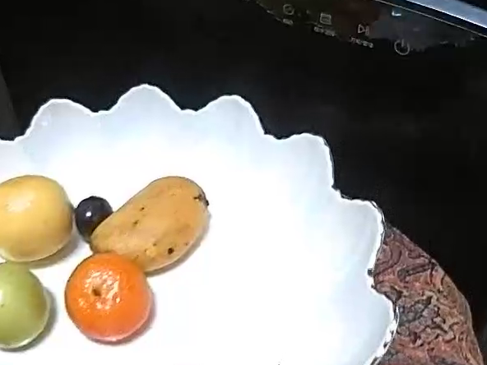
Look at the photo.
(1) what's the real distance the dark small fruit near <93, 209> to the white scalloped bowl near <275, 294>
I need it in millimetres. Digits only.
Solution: 124
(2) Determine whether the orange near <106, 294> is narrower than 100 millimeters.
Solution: Yes.
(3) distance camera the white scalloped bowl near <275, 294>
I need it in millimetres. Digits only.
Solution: 288
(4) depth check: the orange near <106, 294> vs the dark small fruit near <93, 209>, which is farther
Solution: dark small fruit
